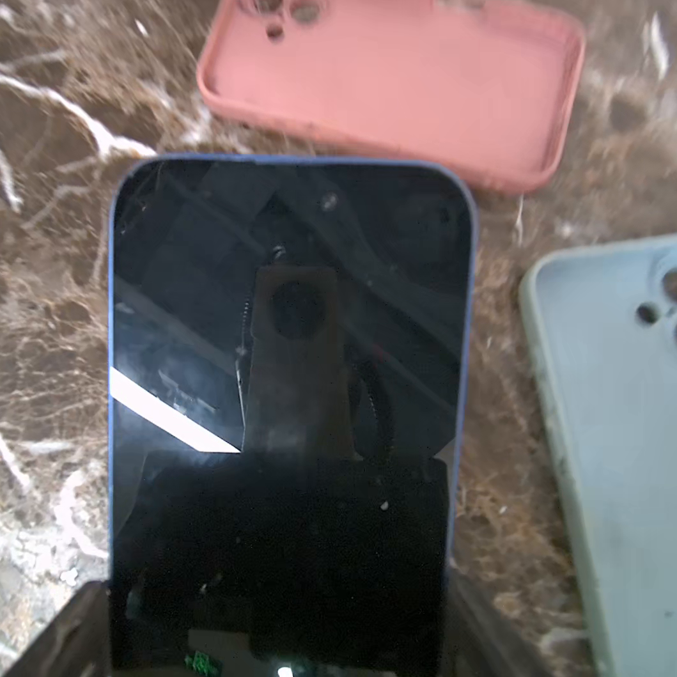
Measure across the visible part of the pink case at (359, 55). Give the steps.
True size ~ 15.4 cm
Endpoints: (215, 17), (569, 112)
Size in the image = sqrt((569 - 215)**2 + (112 - 17)**2) = 367 px
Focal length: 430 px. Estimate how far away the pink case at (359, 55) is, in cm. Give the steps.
Distance from the camera = focal length * true size / size in the image = 430 * 15.4 / 367 = 18.0 cm
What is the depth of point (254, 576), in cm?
8.6
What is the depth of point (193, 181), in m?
0.083
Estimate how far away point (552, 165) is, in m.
0.164
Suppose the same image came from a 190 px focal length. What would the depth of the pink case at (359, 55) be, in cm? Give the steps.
Distance from the camera = focal length * true size / size in the image = 190 * 15.4 / 367 = 8.0 cm
